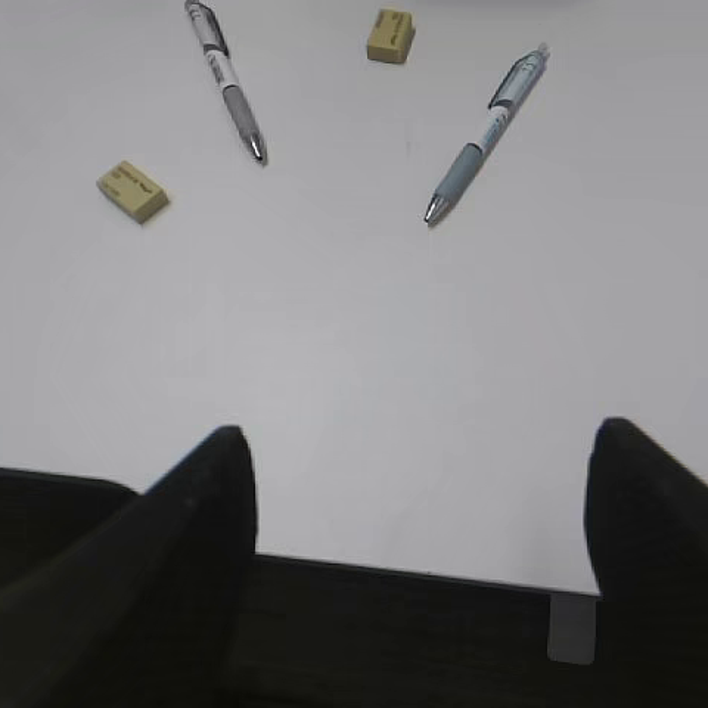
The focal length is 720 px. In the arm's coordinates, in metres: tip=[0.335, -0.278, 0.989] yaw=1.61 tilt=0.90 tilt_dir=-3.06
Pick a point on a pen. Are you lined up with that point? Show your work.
Pen: pixel (527, 70)
Spot straight below the gripper: (445, 614)
Offset right in the picture ~ 0.057 m
Offset up in the picture ~ 0.295 m
Picture right, in the arm's axes = (cos(yaw), sin(yaw)) = (cos(1.61), sin(1.61)) = (-0.039, 0.999)
Picture up, in the arm's axes = (-sin(yaw), cos(yaw)) = (-0.999, -0.039)
Move = offset right * picture right + offset up * picture up = 0.057 * (-0.039, 0.999) + 0.295 * (-0.999, -0.039) = (-0.297, 0.045) m
New position = tip + move = (0.335, -0.278) + (-0.297, 0.045) = (0.038, -0.233) m
Distance to move = sqrt((-0.297)**2 + 0.045**2) = 0.300 m
Lined up (within 0.02 m)? 0.300 >= 0.02, so no
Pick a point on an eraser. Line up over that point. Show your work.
Eraser: pixel (137, 195)
Spot straight below the gripper: (445, 614)
Offset right in the picture ~ -0.158 m
Offset up in the picture ~ 0.209 m
Picture right, in the arm's axes = (cos(yaw), sin(yaw)) = (cos(1.61), sin(1.61)) = (-0.039, 0.999)
Picture up, in the arm's axes = (-sin(yaw), cos(yaw)) = (-0.999, -0.039)
Move = offset right * picture right + offset up * picture up = -0.158 * (-0.039, 0.999) + 0.209 * (-0.999, -0.039) = (-0.203, -0.166) m
New position = tip + move = (0.335, -0.278) + (-0.203, -0.166) = (0.132, -0.444) m
Distance to move = sqrt((-0.203)**2 + (-0.166)**2) = 0.262 m
Lined up already (within 0.02 m)? 0.262 >= 0.02, so no
